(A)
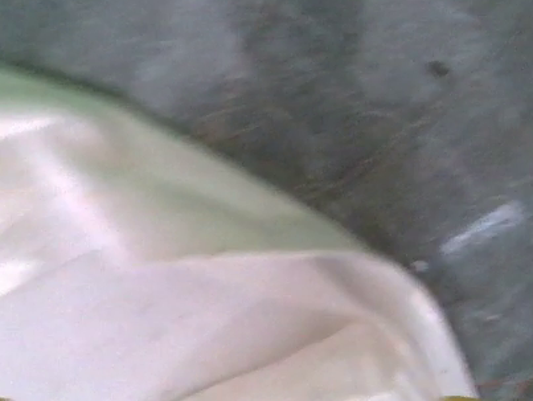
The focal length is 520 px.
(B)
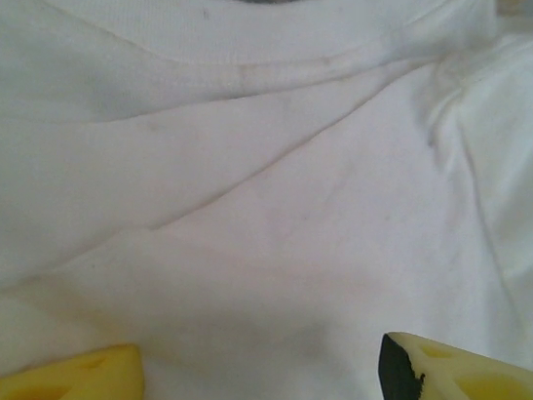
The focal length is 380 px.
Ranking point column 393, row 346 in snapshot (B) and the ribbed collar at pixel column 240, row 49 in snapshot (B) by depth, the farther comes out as the ribbed collar at pixel column 240, row 49 in snapshot (B).
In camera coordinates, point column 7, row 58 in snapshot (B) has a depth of 3 inches.
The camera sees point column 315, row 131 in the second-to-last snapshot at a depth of 6 inches.
